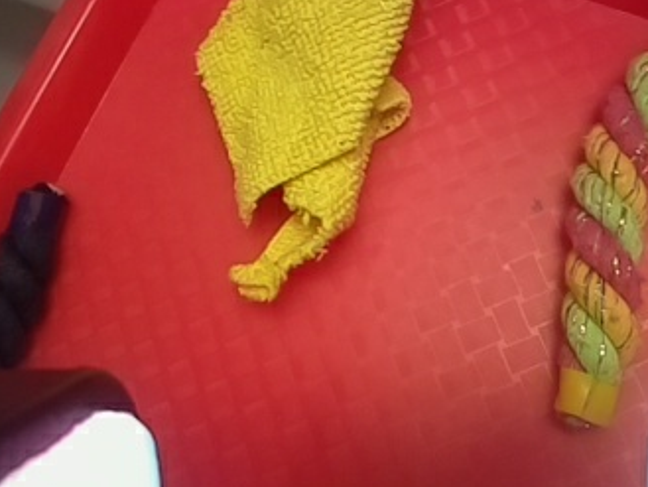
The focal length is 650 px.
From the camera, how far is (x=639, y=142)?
0.145m

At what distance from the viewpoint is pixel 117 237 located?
18.2 cm

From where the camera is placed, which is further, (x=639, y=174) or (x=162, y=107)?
(x=162, y=107)

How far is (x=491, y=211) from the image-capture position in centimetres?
16.1

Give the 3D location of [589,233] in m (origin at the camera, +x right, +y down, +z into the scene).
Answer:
(0.060, -0.002, 0.143)

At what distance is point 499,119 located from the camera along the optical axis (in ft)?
0.539

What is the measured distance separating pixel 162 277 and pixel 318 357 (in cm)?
4.7

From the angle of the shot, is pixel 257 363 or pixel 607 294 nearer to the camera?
pixel 607 294

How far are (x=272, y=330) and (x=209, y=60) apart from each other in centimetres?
7.1

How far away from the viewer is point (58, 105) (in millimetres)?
184

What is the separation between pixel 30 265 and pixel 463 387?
0.115 meters

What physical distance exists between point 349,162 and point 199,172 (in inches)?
2.08

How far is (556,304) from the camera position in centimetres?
15.3

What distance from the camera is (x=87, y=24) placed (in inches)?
7.19

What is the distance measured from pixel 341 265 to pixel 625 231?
0.224ft

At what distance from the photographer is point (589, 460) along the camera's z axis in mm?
146

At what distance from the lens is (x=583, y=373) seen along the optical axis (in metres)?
0.140

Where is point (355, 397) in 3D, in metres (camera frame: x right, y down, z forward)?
(0.007, 0.037, 0.160)

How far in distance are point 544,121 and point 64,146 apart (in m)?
0.134

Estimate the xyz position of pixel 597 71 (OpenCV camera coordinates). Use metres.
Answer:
(0.071, -0.044, 0.161)
